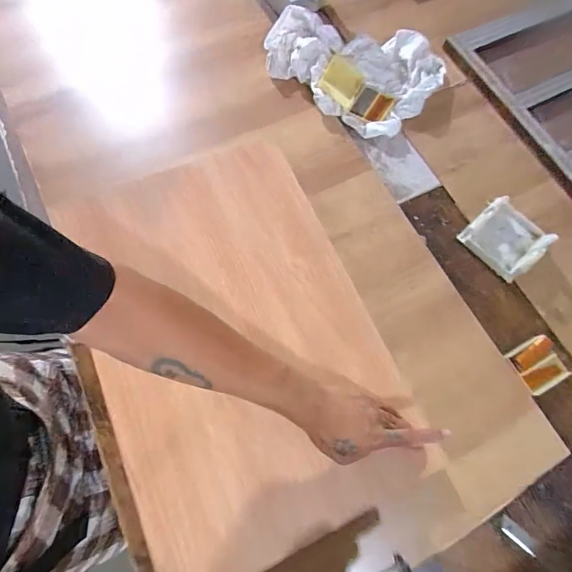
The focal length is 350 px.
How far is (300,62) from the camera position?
0.662 meters

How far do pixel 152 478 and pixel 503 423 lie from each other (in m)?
0.491

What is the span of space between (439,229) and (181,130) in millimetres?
503

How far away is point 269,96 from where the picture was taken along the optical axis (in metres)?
0.692

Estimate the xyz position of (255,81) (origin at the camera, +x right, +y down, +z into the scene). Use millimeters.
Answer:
(-60, -402, 698)

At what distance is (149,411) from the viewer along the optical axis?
18.90 inches

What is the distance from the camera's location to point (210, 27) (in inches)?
28.84

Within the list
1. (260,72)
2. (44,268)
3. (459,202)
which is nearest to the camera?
(44,268)

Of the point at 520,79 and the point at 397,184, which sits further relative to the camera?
the point at 520,79

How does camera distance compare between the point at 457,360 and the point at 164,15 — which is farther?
the point at 164,15

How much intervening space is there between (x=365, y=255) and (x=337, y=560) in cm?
42.9

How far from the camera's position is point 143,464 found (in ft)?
1.502

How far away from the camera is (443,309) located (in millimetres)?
569

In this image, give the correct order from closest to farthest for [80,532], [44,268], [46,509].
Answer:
[44,268] → [46,509] → [80,532]

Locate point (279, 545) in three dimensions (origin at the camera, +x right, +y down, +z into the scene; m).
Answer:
(-0.007, 0.312, 0.426)

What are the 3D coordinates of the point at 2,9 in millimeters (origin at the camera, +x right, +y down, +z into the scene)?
(-585, -573, 739)

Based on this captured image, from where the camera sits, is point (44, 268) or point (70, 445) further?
point (70, 445)

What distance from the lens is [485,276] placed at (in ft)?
1.912

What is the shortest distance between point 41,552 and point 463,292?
0.670 metres

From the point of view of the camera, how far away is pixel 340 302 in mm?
539

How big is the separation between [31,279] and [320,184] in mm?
469

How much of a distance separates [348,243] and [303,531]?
413mm

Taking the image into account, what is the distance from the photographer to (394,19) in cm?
70.0
